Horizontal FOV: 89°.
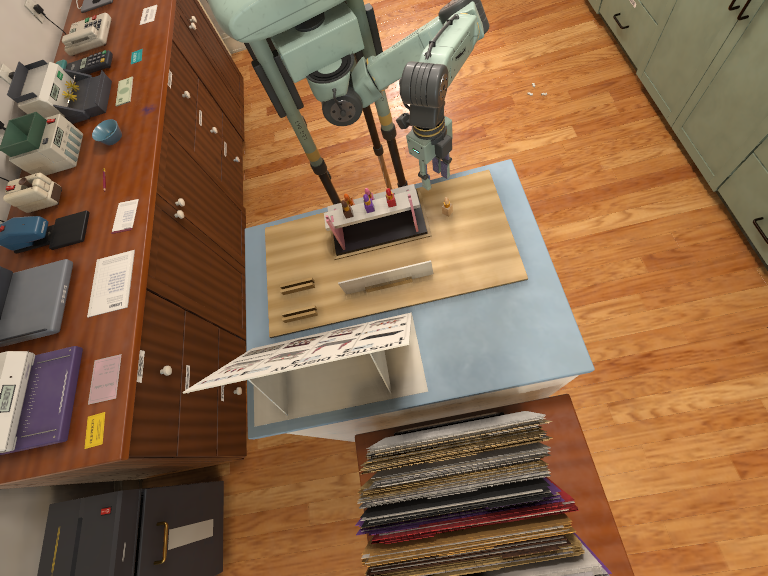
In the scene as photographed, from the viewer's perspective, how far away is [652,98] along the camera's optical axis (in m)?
1.985

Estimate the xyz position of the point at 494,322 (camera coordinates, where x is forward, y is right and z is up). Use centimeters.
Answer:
(91.3, 25.9, -8.1)

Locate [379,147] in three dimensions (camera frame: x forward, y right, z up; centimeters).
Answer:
(176.2, -2.0, 63.5)

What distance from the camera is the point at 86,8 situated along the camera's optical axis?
1.996 metres

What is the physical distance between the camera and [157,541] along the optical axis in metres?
1.295

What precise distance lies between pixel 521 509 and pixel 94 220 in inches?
62.63

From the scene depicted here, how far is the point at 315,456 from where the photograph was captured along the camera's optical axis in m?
1.704

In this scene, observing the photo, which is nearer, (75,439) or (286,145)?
(75,439)

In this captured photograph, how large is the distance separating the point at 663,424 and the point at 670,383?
0.546ft

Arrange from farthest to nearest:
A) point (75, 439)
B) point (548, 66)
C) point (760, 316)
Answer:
point (548, 66) > point (760, 316) > point (75, 439)

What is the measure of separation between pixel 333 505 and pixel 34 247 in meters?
1.485

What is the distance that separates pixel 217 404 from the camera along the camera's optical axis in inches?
60.75

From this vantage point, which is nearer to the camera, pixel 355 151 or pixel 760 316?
pixel 760 316

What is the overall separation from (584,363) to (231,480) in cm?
158.4

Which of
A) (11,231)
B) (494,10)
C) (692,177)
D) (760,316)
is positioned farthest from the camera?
(494,10)

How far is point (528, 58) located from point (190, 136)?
6.527 feet

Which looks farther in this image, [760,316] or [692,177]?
[692,177]

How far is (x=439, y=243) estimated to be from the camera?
3.316ft

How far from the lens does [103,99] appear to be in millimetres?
1636

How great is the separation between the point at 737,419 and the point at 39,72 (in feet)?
10.057

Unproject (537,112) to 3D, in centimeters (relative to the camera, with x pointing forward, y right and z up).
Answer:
(219.9, 86.6, 99.0)

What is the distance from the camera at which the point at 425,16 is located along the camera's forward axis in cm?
270.9

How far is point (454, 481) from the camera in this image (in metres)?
0.707
